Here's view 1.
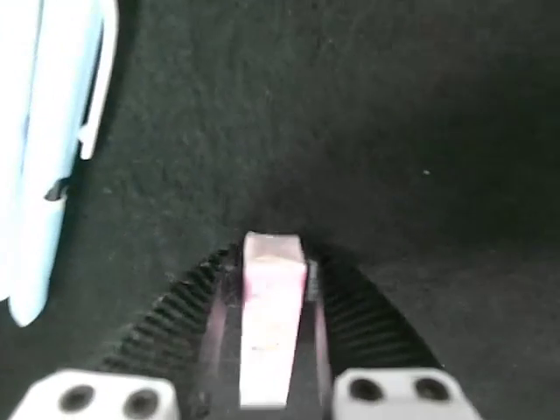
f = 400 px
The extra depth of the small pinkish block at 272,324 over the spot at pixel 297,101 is 3.1 cm.
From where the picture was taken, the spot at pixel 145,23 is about 9.0 cm away.
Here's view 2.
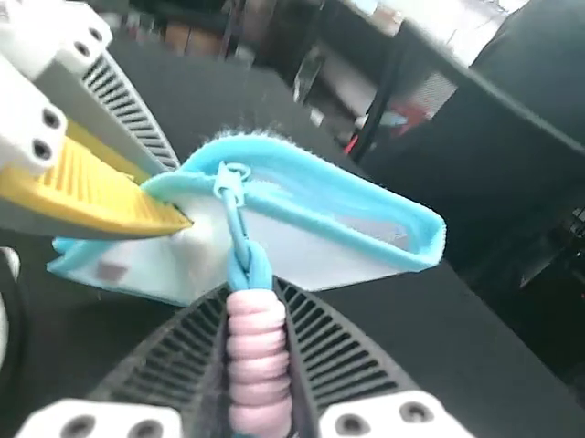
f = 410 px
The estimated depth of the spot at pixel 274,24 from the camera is 195.2 cm.
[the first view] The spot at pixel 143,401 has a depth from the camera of 7.6 cm.
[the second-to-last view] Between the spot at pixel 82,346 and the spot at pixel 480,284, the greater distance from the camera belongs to the spot at pixel 82,346.
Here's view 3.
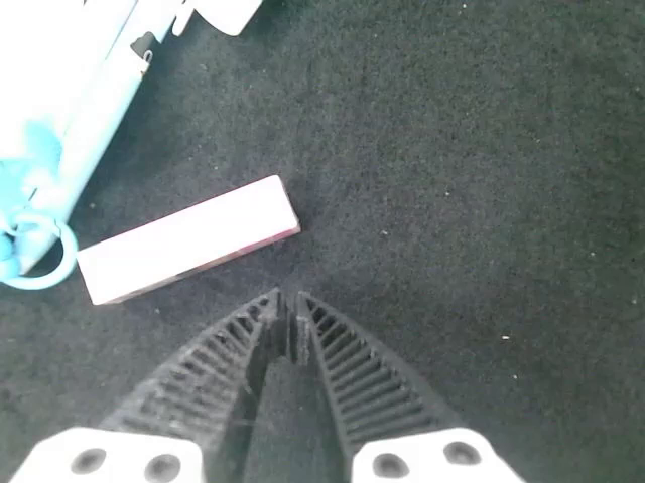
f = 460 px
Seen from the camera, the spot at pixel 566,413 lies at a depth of 14.4 cm.
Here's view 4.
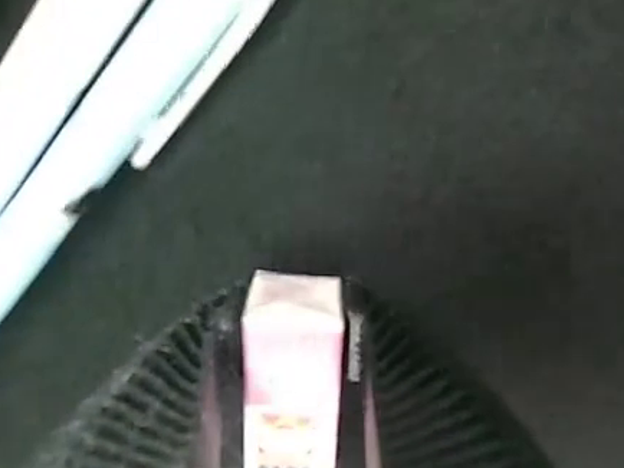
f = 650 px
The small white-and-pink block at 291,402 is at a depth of 12.4 cm.
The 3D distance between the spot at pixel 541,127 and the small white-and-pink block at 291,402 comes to 6.9 cm.
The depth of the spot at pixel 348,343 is 12.1 cm.
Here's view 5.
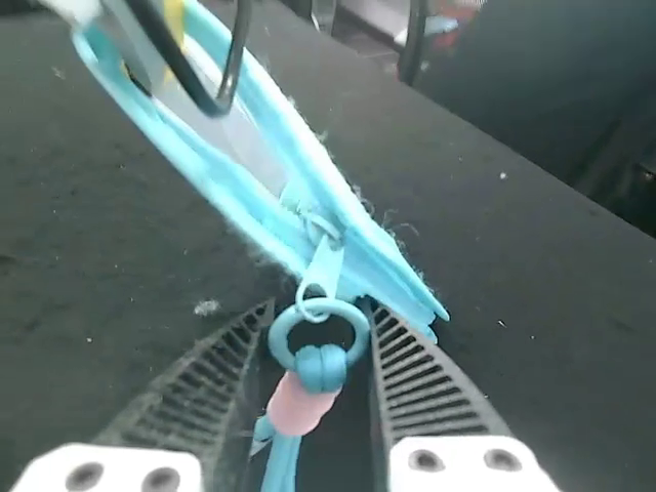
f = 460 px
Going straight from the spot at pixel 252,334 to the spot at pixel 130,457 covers 4.6 cm.
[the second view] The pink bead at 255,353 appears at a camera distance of 10.6 cm.
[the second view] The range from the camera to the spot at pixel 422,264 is 17.8 cm.
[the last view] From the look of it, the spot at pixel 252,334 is 11.9 cm from the camera.
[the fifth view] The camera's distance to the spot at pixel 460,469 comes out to 7.7 cm.
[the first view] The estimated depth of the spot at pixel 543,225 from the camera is 10.9 cm.
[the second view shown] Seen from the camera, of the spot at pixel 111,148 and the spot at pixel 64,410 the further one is the spot at pixel 111,148.
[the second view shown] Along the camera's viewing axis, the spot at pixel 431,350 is 40.1 cm out.
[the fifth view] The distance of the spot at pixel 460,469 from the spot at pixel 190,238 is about 26.1 cm.
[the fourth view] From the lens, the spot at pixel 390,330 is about 11.6 cm away.
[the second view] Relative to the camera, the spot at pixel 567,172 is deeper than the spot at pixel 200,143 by 11.1 cm.
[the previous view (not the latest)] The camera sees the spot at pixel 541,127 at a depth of 11.8 cm.
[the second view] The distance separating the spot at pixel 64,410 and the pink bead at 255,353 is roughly 4.5 cm.
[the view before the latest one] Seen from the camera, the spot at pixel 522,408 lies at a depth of 14.4 cm.
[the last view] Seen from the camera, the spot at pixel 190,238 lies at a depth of 31.0 cm.
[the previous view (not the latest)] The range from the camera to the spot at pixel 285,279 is 12.8 cm.
